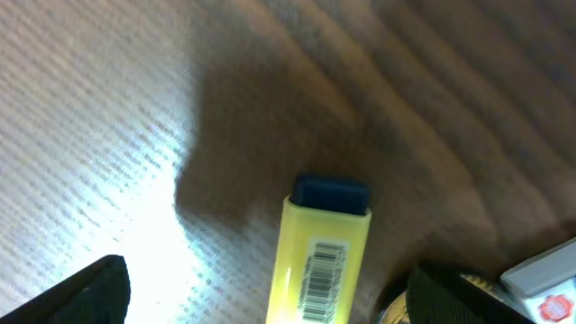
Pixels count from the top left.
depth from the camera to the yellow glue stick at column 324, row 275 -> Close to 0.109 m.
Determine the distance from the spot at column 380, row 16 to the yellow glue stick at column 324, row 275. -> Somewhere around 0.077 m.
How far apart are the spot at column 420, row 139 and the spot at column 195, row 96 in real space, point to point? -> 0.071 m
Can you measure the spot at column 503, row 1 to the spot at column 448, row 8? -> roughly 0.015 m
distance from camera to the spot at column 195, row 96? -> Around 0.111 m.
